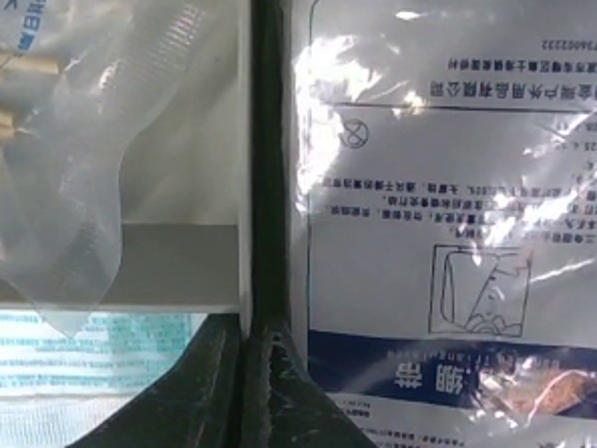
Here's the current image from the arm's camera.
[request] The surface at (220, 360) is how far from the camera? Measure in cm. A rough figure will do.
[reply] The surface at (220, 360) sits about 11 cm away.
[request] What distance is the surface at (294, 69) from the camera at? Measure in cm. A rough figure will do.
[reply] The surface at (294, 69) sits about 12 cm away.
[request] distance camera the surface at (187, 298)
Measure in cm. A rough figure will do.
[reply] That's 13 cm.
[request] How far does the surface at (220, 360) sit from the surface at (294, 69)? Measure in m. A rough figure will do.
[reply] Roughly 0.04 m.
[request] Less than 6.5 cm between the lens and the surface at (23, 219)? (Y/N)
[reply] N
